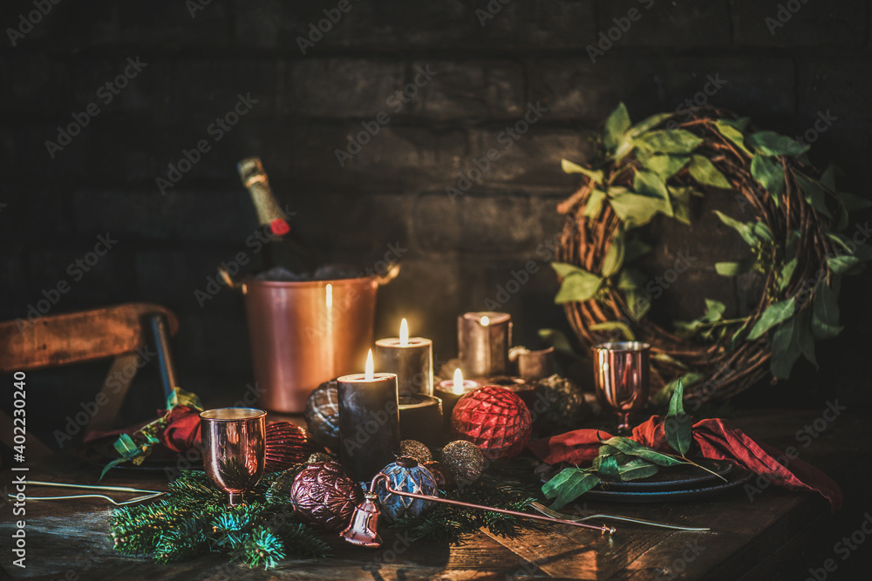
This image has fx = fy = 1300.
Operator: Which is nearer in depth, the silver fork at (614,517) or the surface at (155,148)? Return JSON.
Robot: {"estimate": "silver fork at (614,517)"}
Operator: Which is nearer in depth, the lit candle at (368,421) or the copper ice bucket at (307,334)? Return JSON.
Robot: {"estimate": "lit candle"}
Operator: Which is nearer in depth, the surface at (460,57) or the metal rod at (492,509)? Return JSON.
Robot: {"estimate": "metal rod at (492,509)"}
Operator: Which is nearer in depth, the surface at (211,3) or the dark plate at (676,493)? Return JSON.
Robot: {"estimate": "dark plate at (676,493)"}
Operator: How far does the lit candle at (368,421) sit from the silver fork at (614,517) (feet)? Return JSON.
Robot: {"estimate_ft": 1.0}
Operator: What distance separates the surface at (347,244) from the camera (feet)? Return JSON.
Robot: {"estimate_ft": 7.2}
